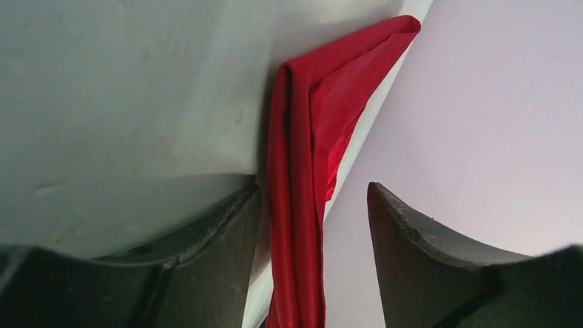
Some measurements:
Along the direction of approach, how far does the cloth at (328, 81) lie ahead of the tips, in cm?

2.5 centimeters.

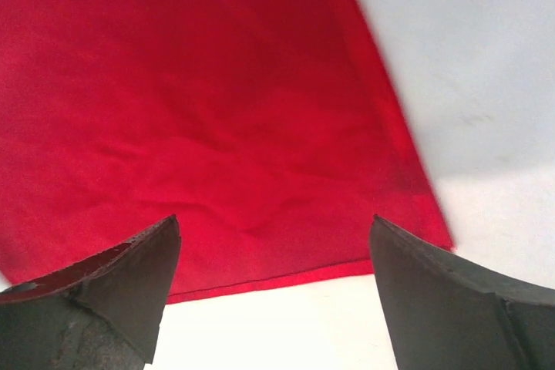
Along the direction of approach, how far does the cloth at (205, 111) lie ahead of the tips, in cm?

5.8 centimeters.

